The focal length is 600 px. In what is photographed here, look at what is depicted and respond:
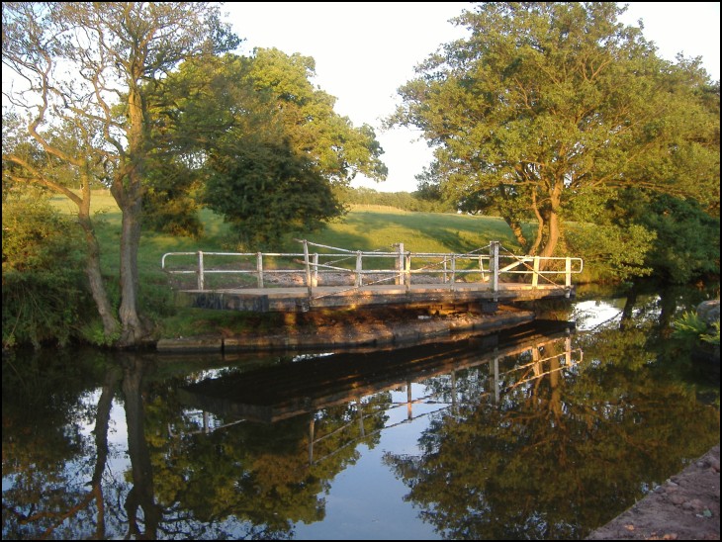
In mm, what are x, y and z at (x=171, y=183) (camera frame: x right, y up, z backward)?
(-5520, 2551, -17547)

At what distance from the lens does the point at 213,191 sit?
28.5 meters

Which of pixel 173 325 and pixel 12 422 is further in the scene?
pixel 173 325

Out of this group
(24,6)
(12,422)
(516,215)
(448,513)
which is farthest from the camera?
(516,215)

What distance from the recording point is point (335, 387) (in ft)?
43.1

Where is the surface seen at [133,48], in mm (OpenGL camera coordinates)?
(-6008, 5852, -15867)

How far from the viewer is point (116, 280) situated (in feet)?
60.4

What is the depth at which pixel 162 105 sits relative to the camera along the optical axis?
54.5 feet

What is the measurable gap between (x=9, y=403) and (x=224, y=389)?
418 cm

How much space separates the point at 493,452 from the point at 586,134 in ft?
57.9

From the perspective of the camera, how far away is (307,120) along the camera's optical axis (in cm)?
3556

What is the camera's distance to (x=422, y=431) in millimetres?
10344

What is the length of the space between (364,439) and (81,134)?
446 inches

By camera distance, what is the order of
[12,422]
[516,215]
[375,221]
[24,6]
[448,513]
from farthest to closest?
[375,221], [516,215], [24,6], [12,422], [448,513]

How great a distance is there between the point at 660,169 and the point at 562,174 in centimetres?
389

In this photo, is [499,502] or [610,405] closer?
[499,502]

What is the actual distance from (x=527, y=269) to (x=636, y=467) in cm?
2161

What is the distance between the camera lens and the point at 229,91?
55.0 feet

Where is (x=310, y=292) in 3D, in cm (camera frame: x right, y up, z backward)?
(-131, -55, -1552)

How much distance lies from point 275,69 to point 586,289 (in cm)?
2121

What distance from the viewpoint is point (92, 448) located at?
9695 millimetres

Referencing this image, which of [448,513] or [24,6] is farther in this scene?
[24,6]

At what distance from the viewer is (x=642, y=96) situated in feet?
77.5
